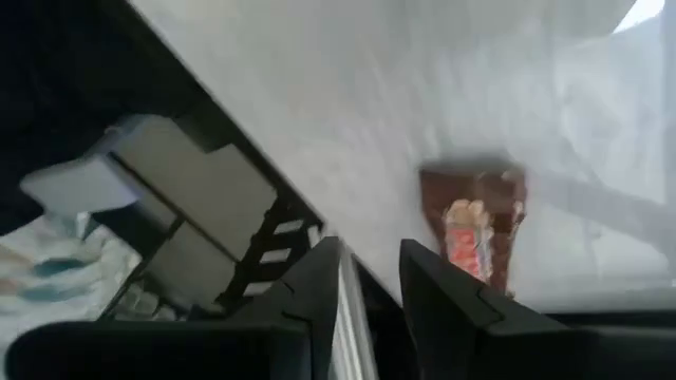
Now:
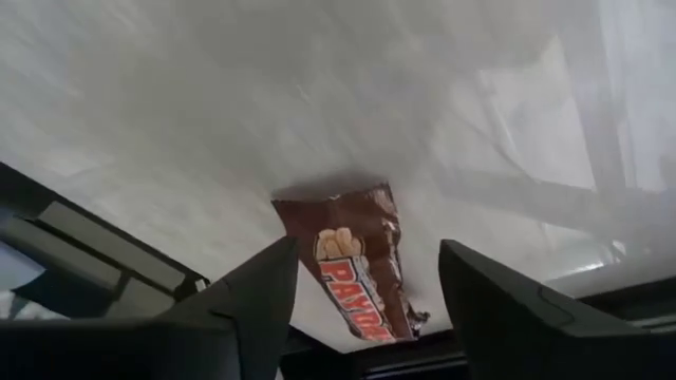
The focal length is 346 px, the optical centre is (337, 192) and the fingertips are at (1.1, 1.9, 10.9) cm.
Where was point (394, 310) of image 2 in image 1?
[499, 278]
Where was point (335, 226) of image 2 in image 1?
[471, 198]
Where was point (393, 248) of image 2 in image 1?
[515, 227]
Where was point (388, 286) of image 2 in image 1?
[502, 257]
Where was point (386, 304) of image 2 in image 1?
[494, 271]
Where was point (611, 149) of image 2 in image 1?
out of view
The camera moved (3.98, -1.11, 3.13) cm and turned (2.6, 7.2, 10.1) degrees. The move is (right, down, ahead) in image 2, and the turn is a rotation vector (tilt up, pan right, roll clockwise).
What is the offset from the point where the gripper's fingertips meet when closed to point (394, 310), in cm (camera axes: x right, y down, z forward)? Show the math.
Match in image 1: (499, 278)
Lens distortion: small
Corrected for the turn = (499, 278) rotated by (-2.6, -7.2, -10.1) degrees = (463, 265)
Parallax in x = 463 - 394 = 69 px
Pixels from centre = 463 - 337 = 126 px
Depth = (focal length × move right - pixels from centre × move ahead) / parallax = (346 × 3.98 - 126 × 3.13) / 69 = (1377.08 - 394.38) / 69 = 982.7 / 69 = 14.2 cm
Right of the camera = (x - centre x) × depth / focal length = (394 - 337) × 14.2 / 346 = 2.3 cm
Down from the camera = (y - centre y) × depth / focal length = (310 - 192) × 14.2 / 346 = 4.8 cm
From the fingertips = (right, down, depth) - fingertips = (2.3, 4.8, 14.2) - (1.1, 1.9, 10.9) = (1.2, 2.9, 3.3) cm
If I closed now, would that point be between the fingertips? no
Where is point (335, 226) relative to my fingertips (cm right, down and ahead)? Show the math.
Match in image 1: (471, 198)
Lens distortion: small
Corrected for the turn = (471, 198) rotated by (-2.6, -7.2, -10.1) degrees = (424, 194)
Parallax in x = 424 - 335 = 89 px
Pixels from centre = 424 - 337 = 87 px
Depth = (focal length × move right - pixels from centre × move ahead) / parallax = (346 × 3.98 - 87 × 3.13) / 89 = (1377.08 - 272.31) / 89 = 1104.77 / 89 = 12.4 cm
Right of the camera = (x - centre x) × depth / focal length = (335 - 337) × 12.4 / 346 = -0.1 cm
Down from the camera = (y - centre y) × depth / focal length = (226 - 192) × 12.4 / 346 = 1.2 cm
From the fingertips = (right, down, depth) - fingertips = (-0.1, 1.2, 12.4) - (1.1, 1.9, 10.9) = (-1.2, -0.7, 1.5) cm
If I closed now, would that point be between the fingertips? no
